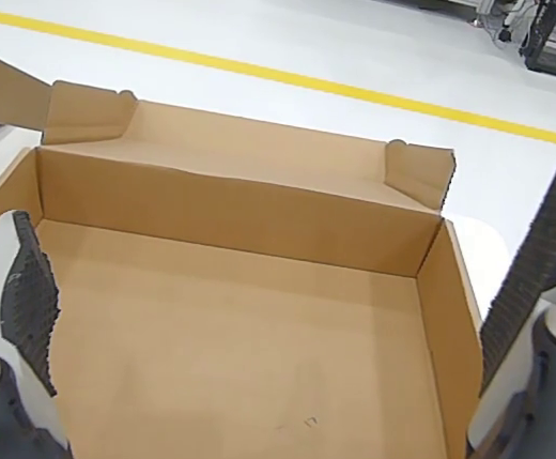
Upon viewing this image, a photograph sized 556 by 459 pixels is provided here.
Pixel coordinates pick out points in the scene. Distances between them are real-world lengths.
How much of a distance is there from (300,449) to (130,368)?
0.386ft

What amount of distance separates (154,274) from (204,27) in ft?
6.706

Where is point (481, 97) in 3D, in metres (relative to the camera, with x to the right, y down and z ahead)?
(0.871, -0.573, 2.174)

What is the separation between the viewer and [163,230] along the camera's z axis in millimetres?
416

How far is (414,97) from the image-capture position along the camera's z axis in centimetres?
206.5

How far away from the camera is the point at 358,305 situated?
40.2 centimetres

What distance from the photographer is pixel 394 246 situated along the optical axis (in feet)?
1.358

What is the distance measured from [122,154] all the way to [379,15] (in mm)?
2516

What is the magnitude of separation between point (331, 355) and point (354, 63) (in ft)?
6.572

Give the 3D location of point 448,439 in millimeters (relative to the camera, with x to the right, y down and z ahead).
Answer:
(105, 135, 332)

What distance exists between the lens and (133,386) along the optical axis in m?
0.329

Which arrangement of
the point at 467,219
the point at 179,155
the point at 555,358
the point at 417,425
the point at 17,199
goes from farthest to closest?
1. the point at 467,219
2. the point at 179,155
3. the point at 17,199
4. the point at 417,425
5. the point at 555,358

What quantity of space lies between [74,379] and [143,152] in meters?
0.171

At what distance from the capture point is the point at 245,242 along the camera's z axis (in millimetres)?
419

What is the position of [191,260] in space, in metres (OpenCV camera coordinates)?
(-0.073, 0.025, 0.410)

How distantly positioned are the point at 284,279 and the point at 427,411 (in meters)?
0.141

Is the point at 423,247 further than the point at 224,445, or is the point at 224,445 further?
the point at 423,247

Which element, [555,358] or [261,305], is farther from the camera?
[261,305]

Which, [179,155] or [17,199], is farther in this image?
[179,155]

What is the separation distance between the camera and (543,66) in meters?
2.464

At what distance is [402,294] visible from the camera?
0.417 m

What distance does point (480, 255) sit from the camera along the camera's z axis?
1.508ft

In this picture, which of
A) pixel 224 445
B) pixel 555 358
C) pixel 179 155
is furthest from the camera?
pixel 179 155
